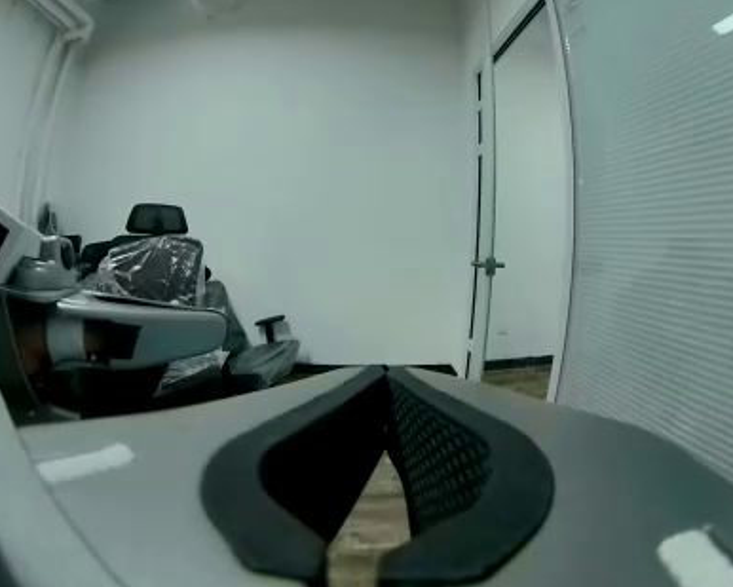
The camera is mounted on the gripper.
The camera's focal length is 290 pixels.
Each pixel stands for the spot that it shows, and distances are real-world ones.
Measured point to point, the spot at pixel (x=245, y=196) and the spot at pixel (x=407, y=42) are 5.4 feet apart.
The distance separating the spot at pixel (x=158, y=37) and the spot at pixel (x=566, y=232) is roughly 10.3 feet.
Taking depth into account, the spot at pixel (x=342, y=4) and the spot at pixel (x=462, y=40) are 3.3 feet apart.
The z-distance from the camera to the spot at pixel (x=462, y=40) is 5.2 feet.
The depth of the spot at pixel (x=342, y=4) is 4.9 feet.
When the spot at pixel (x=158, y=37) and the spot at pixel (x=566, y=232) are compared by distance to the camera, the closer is the spot at pixel (x=566, y=232).
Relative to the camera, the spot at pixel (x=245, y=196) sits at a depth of 5.9 feet.
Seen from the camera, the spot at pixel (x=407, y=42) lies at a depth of 5.2 feet.
